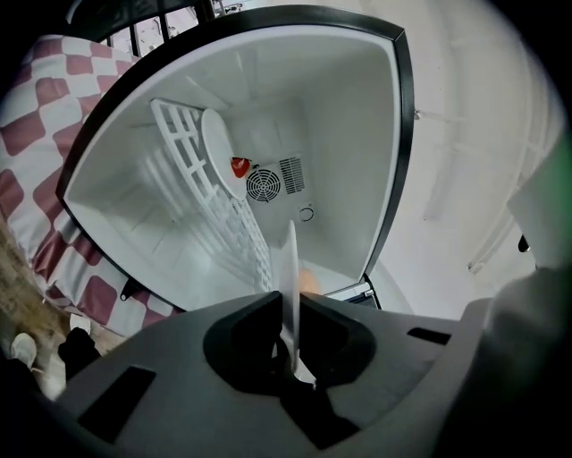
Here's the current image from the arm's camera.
Camera-wise, pixel x=379, y=165 or pixel x=239, y=165, which is closer? Answer in JSON. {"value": "pixel x=379, y=165"}
So is pixel x=211, y=214 further from the camera than 10 cm, would you say? Answer in JSON. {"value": true}
Out of pixel x=229, y=212 and pixel x=312, y=187, which is closer in? Answer in JSON. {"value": "pixel x=229, y=212"}
distance pixel x=312, y=187 and pixel x=211, y=214
In centimetres, please. Answer in JSON. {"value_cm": 26.1}
Pixel x=321, y=220 and pixel x=351, y=202: which one is nearer to the camera? Answer in JSON. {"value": "pixel x=351, y=202"}
So how far is pixel x=351, y=202 from pixel x=321, y=220? In centimetres, please. Answer in JSON. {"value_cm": 17.9}
